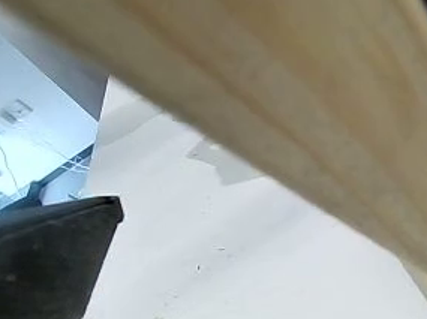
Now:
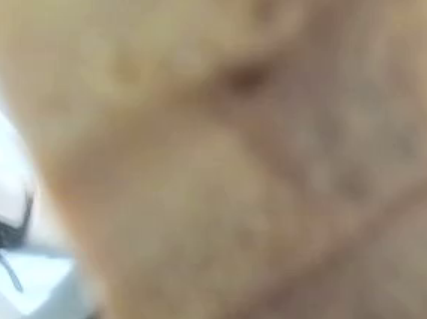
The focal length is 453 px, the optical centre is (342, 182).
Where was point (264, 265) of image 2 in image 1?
out of view
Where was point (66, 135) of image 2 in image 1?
out of view
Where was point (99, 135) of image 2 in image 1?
out of view
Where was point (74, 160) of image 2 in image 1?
out of view
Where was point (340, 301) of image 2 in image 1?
out of view
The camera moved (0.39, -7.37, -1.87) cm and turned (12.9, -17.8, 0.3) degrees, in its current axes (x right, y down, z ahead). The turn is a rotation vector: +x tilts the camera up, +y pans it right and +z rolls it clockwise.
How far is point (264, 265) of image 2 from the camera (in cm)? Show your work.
Match in image 1: out of view, so can't triangulate
Depth ≈ 4.9 cm
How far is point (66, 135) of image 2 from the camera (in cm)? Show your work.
Match in image 1: out of view, so can't triangulate
Depth ≈ 4.4 cm
